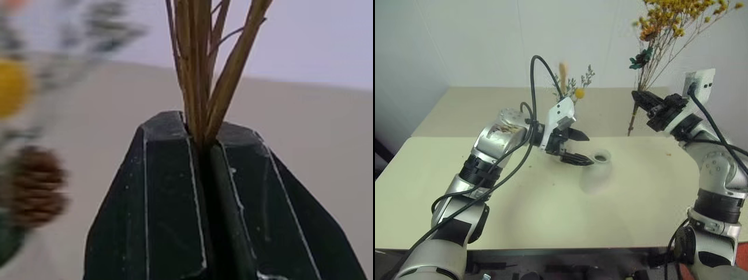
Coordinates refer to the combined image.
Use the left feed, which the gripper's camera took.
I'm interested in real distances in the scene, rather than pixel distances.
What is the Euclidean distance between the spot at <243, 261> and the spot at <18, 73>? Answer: Straight line: 178 millimeters.
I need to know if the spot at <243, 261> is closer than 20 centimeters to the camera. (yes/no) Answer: Yes
